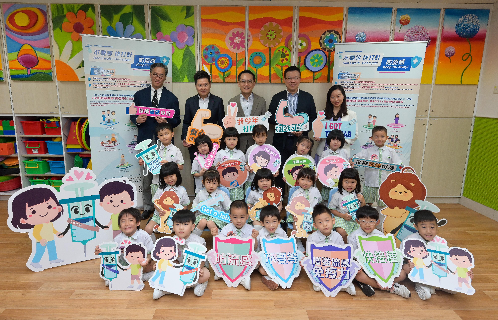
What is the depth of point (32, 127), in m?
4.199
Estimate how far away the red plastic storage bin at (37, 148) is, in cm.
422.7
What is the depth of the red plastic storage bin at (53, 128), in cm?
418.8
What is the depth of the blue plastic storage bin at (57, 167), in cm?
426.6
